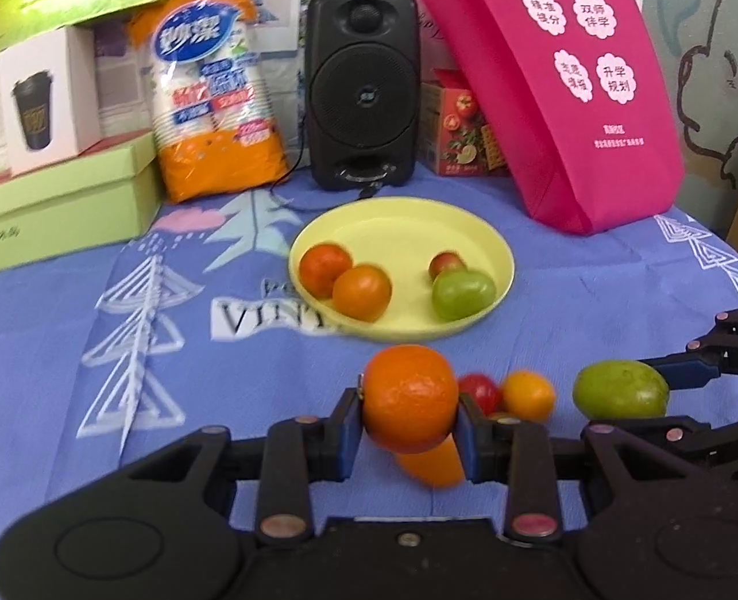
Question: the depth at the spot at pixel (501,490), in inches?
Answer: 8.1

Question: Tell me the distance from the viewpoint to the pink bag @ (563,90). (Unit: inches)
Answer: 16.4

Question: Determine whether the black speaker @ (363,90) is positioned at a distance of less than 10 inches from the camera. Answer yes or no.
Answer: No.

Question: Say the depth of the yellow plate @ (483,240). (Unit: inches)
Answer: 15.2

